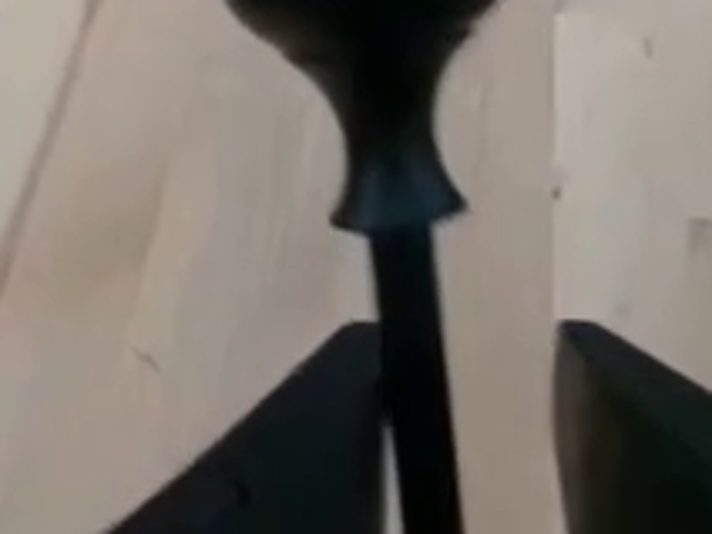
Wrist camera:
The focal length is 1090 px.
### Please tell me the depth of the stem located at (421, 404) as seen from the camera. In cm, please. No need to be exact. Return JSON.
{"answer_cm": 9}

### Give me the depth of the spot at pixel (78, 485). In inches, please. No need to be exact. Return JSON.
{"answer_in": 13}

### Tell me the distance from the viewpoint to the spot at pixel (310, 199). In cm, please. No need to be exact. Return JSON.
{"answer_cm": 39}

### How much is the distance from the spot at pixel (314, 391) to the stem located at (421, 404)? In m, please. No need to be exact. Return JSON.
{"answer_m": 0.01}

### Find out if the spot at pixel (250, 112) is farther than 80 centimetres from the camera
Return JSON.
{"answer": false}

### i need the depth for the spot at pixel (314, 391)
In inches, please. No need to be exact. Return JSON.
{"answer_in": 3}

